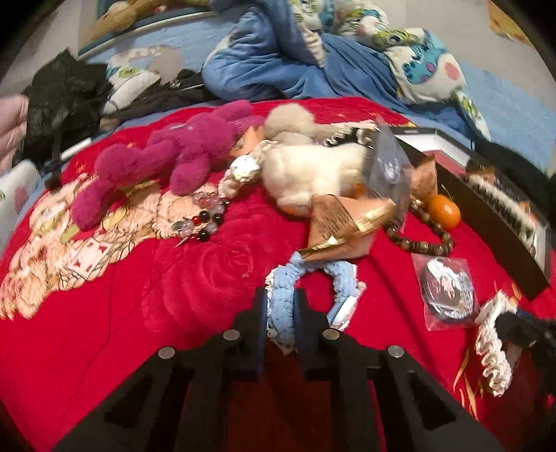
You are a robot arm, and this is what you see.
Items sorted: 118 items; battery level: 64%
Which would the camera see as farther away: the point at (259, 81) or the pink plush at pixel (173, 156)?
Seen from the camera, of the point at (259, 81) and the pink plush at pixel (173, 156) the further one is the point at (259, 81).
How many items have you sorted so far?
I have sorted 118 items so far.
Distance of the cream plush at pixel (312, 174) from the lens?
The camera sees the cream plush at pixel (312, 174) at a depth of 0.151 meters.
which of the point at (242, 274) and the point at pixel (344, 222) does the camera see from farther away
In terms of distance to the camera, between the point at (242, 274) and the point at pixel (344, 222) the larger belongs to the point at (242, 274).
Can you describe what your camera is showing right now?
I see a red patterned cloth with plush toys, beaded items, small packets and a dark-sided box on it, blue and patterned fabric behind, and black gripper fingers along the bottom edge.
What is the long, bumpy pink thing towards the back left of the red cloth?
It looks like a pink plush toy.
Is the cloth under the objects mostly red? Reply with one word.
Yes
